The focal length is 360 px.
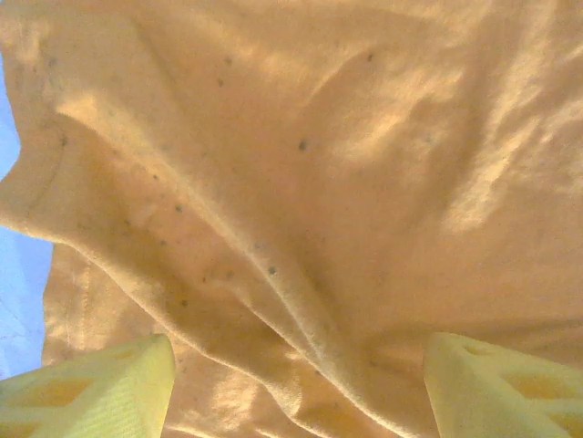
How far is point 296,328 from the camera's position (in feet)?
0.492

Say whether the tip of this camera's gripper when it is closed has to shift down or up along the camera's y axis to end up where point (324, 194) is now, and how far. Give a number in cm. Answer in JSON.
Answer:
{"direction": "up", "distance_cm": 4.4}

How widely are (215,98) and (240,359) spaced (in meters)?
0.111

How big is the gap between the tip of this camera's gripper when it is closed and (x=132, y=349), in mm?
40

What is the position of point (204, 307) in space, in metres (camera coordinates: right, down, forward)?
(-0.038, 0.039, 0.156)

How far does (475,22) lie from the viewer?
122 mm

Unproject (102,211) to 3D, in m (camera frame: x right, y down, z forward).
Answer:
(-0.081, -0.003, 0.151)

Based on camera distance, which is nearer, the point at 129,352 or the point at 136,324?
the point at 129,352

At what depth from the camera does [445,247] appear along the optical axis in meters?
0.138

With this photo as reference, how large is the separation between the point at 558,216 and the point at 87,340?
0.211m

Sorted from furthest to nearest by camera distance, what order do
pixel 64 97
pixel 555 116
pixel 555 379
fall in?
pixel 64 97
pixel 555 116
pixel 555 379

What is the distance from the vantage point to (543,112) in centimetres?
12.4

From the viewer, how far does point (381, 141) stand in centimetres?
13.5

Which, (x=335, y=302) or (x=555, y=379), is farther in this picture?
(x=335, y=302)

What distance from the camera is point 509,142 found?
0.418 ft

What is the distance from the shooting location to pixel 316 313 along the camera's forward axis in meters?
0.144

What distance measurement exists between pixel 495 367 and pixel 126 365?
75mm

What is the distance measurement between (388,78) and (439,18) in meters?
0.026

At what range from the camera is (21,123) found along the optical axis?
0.499 feet

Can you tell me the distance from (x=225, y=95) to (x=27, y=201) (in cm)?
9.1

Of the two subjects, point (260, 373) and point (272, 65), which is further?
point (260, 373)

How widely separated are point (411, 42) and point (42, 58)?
0.148m

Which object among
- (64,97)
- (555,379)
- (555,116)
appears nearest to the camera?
(555,379)

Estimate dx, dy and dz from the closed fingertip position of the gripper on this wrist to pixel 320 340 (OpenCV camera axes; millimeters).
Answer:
(10, 13, 48)

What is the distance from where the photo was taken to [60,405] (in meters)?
0.064

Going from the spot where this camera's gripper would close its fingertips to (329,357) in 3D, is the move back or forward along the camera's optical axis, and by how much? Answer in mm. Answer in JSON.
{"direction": "forward", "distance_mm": 47}

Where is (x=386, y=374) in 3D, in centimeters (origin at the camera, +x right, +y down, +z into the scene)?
(3.9, 6.4, 14.7)
